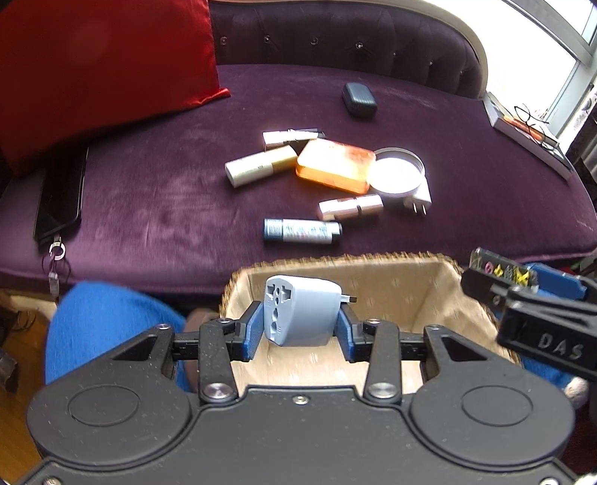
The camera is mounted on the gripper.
the grey travel adapter at (299, 315) vs the lined basket at (374, 291) farther: The lined basket.
sensor-to-spot at (446, 32) distance: 17.7 inches.
far object the spot at (268, 146) vs the spot at (472, 338): The spot at (268, 146).
the spot at (278, 249) z-depth: 10.5 inches.
camera-to-spot at (191, 36) distance: 12.2 inches.
the spot at (289, 290) range from camera: 5.2 inches.
estimated 3D distance, the spot at (278, 249) to the grey travel adapter at (299, 315): 5.7 inches.
